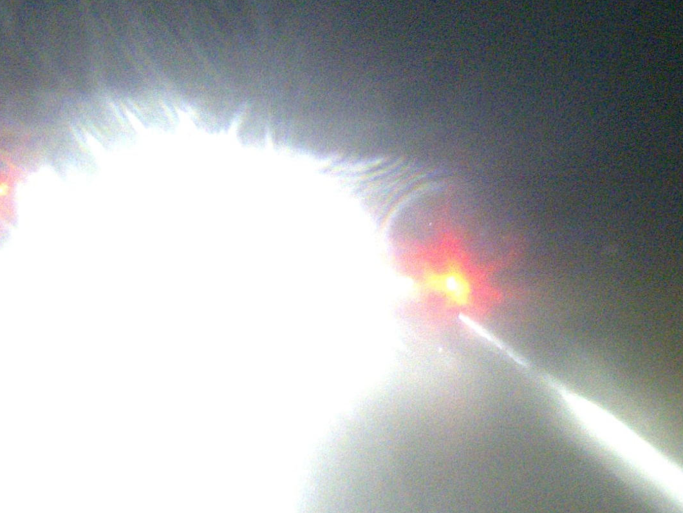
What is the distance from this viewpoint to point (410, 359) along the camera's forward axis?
1075 inches

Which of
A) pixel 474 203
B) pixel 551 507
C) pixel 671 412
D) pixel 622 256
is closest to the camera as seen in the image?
pixel 551 507

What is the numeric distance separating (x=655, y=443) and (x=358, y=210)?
1170cm

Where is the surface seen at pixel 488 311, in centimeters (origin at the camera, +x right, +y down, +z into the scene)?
(182, 68, 2734)

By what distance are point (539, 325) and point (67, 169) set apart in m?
38.8

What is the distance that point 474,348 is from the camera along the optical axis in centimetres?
2724

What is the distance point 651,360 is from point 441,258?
6.80 m

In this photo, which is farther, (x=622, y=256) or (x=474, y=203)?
(x=622, y=256)

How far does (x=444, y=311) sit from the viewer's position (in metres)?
27.3

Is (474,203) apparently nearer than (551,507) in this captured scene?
No

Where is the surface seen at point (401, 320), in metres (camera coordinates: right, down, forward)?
(0.74, 0.79, 27.30)

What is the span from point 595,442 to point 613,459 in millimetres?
739

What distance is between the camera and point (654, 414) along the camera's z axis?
17.7m

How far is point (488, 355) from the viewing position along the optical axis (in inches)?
1077

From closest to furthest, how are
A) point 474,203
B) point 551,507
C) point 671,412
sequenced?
point 551,507 < point 671,412 < point 474,203

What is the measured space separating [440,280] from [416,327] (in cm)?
66

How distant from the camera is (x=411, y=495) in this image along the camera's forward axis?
41.8 ft

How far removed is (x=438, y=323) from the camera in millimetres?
27378

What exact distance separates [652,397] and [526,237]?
32.1ft

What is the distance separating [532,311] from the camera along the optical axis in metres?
27.3

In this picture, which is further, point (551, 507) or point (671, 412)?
point (671, 412)

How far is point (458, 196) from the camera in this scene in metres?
27.3

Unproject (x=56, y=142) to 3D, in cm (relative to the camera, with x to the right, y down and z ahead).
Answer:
(-831, -330, 6453)
